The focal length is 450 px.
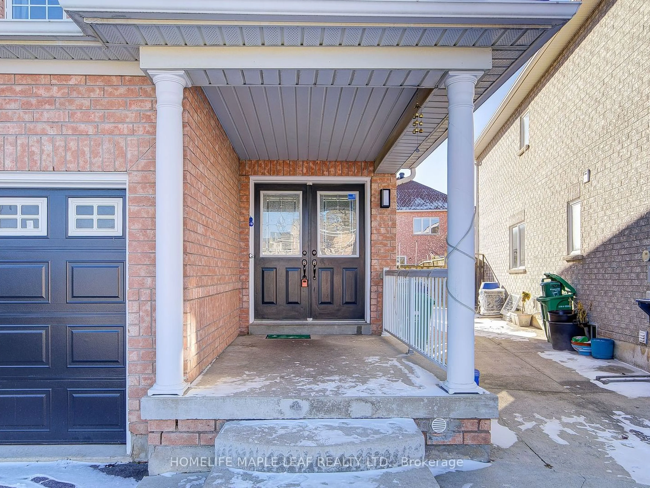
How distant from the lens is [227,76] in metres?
3.08

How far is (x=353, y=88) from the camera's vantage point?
3.62m

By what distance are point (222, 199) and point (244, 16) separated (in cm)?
229

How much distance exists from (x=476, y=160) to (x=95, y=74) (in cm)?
1270

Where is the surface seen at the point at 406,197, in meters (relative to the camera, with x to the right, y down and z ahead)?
(4.70, -2.68, 26.45)

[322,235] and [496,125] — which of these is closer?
[322,235]

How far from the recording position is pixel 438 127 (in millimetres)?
4380

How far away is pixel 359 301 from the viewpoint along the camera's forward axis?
19.8 ft

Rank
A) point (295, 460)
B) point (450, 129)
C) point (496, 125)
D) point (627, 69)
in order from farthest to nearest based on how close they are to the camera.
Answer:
point (496, 125), point (627, 69), point (450, 129), point (295, 460)

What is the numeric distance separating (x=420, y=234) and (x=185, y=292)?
22288 millimetres

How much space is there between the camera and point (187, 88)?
126 inches

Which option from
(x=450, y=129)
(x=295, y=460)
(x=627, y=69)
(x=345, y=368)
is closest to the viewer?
(x=295, y=460)

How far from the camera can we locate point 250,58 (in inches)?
116

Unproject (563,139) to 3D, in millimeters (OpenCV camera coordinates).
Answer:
(4061, -1770, 7794)

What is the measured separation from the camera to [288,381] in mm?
3283

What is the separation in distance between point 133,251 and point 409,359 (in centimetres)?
250

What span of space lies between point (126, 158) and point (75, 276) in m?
0.94

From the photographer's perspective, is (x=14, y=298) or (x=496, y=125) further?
(x=496, y=125)

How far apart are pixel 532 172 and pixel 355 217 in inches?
205

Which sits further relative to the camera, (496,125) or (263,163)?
(496,125)

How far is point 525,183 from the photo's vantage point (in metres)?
9.84

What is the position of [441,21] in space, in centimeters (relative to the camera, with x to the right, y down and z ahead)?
(70, -134, 274)

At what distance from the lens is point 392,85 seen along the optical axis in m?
3.24
